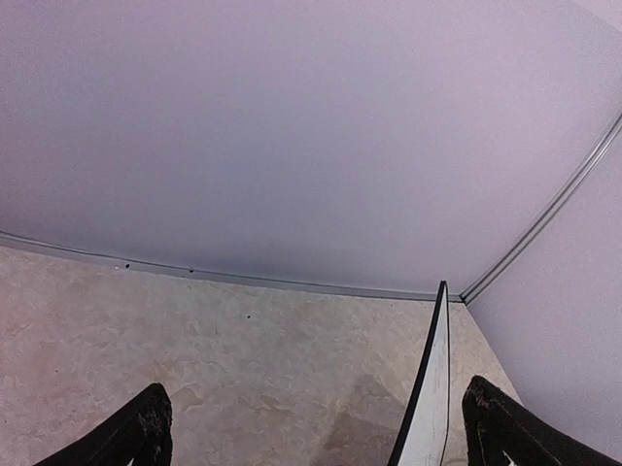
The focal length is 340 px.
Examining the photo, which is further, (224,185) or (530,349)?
(530,349)

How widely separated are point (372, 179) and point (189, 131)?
282mm

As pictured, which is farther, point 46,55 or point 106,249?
point 106,249

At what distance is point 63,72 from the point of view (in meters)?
0.27

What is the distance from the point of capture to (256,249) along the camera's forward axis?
1.811ft

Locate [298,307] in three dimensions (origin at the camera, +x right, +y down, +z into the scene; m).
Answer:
(-0.022, 0.124, 0.571)

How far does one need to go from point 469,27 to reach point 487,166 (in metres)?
0.28

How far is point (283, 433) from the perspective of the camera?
0.38m

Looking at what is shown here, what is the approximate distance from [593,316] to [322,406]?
706 mm

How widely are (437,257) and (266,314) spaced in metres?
0.43

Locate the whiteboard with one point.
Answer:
(428, 408)

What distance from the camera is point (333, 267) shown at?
649mm

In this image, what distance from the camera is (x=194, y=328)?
0.44 meters

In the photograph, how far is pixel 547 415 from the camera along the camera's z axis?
0.66 m

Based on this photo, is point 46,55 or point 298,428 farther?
point 298,428

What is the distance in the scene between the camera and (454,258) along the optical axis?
2.562 ft

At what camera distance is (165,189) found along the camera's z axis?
0.42m

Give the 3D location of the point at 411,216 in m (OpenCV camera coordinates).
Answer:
(0.184, -0.031, 0.617)
